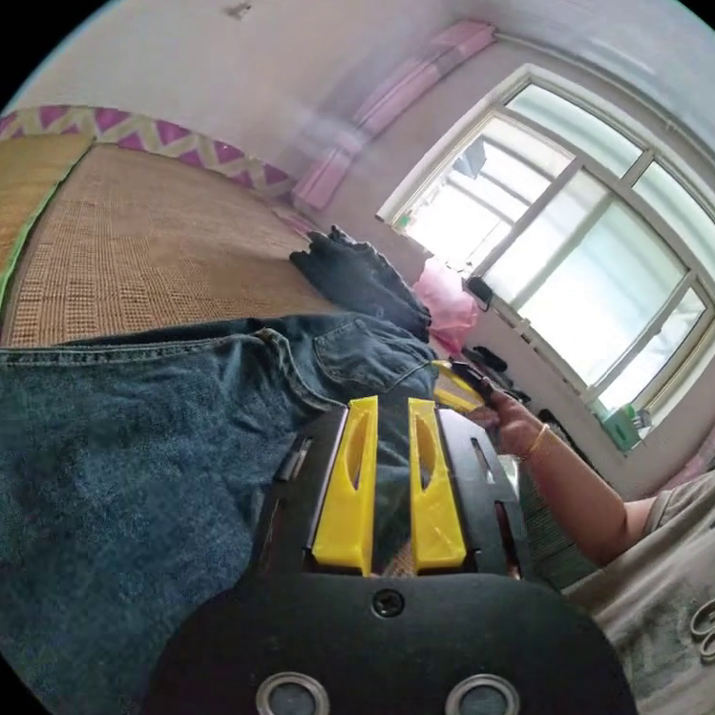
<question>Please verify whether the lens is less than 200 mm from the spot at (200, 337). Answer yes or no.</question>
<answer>No</answer>
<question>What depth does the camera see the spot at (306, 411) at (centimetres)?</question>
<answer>36.1 cm</answer>
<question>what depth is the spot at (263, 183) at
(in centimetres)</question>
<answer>226.0 cm</answer>
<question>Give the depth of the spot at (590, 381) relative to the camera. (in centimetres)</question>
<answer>155.2 cm</answer>
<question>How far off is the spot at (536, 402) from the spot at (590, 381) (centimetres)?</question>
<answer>51.4 cm</answer>
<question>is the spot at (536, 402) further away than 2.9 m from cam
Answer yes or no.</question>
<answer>No</answer>
